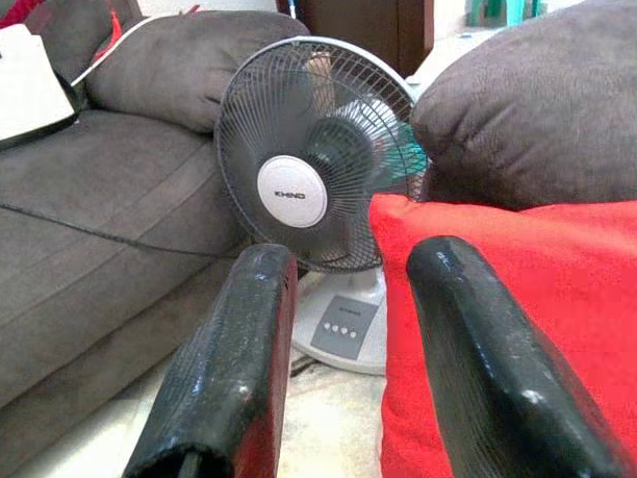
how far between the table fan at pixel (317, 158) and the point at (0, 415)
The distance is about 51.4 centimetres.

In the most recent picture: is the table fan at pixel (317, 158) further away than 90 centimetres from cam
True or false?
False.

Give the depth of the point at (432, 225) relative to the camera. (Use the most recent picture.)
About 29.1 centimetres from the camera.

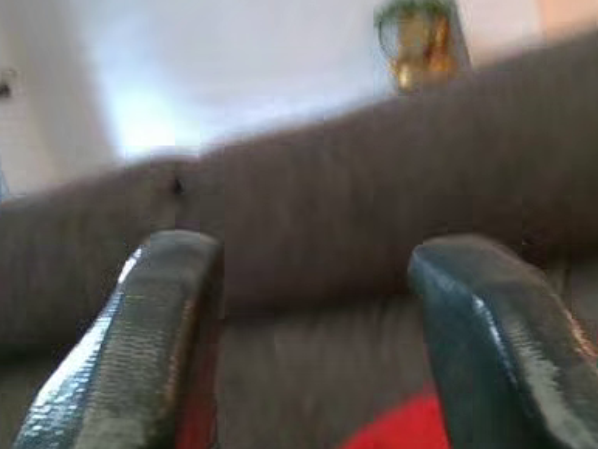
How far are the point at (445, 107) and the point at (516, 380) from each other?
Somewhere around 58.2 centimetres.

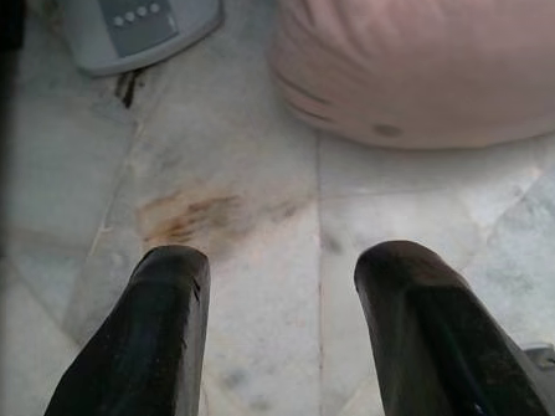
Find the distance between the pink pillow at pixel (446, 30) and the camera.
The camera is 39.2 centimetres from the pink pillow at pixel (446, 30).

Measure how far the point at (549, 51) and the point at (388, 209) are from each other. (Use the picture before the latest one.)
My estimate is 21.3 centimetres.

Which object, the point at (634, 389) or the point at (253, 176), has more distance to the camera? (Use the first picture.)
My answer is the point at (253, 176).

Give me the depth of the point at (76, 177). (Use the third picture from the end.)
Maybe 56.9 centimetres.

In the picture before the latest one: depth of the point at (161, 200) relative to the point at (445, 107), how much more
I'd say 13.7 centimetres.

